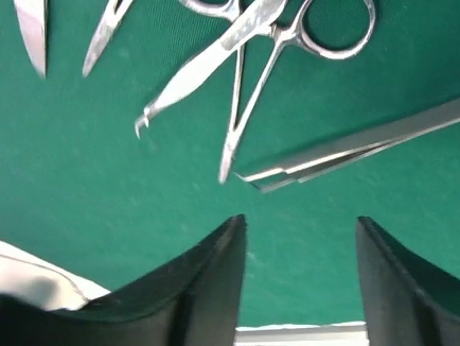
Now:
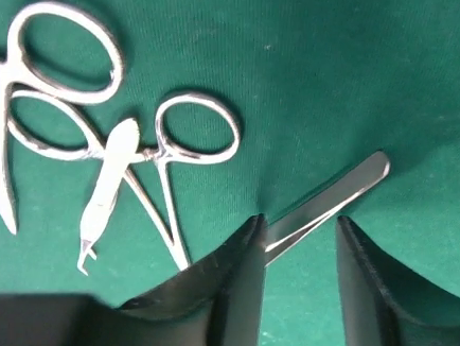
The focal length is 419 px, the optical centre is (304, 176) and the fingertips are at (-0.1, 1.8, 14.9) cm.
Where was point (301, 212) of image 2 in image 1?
[367, 135]
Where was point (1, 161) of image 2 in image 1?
out of view
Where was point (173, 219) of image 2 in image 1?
[251, 105]
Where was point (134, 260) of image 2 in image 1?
[182, 138]
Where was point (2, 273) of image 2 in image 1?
[40, 113]
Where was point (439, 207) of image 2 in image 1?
out of view
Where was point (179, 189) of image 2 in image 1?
[275, 76]
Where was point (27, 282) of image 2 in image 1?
[59, 130]
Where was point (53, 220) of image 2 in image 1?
[134, 71]
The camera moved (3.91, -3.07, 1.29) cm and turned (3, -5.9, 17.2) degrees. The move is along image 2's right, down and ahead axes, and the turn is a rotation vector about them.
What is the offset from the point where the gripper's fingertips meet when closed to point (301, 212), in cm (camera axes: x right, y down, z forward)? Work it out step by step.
In image 1: (367, 135)
Lens distortion: small
Without the rotation = (367, 135) rotated by (-3, 5.9, -17.2) degrees = (399, 133)
Shift in x = 399 − 301 = 98 px
Pixels from centre = 399 − 304 = 95 px
Depth = (focal length × move right − pixels from centre × move ahead) ÷ shift = (419 × 3.91 − 95 × 1.29) ÷ 98 = (1638.29 − 122.55) ÷ 98 = 1515.74 ÷ 98 = 15.5 cm
Right of the camera = (x − centre x) × depth ÷ focal length = (301 − 304) × 15.5 ÷ 419 = -0.1 cm
Down from the camera = (y − centre y) × depth ÷ focal length = (212 − 176) × 15.5 ÷ 419 = 1.3 cm
Offset = (right, down, depth) − fingertips = (-0.1, 1.3, 15.5) − (-0.1, 1.8, 14.9) = (0.0, -0.5, 0.6) cm
Between the fingers? maybe
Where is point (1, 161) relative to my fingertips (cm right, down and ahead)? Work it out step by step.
In image 1: out of view, so can't triangulate
Depth by eye ≈ 13.0 cm
Right of the camera ≈ -9.6 cm
Down from the camera ≈ -0.5 cm
Offset = (right, down, depth) − fingertips = (-9.6, -0.5, 13.0) − (-0.1, 1.8, 14.9) = (-9.5, -2.3, -1.9) cm
Between the fingers? no
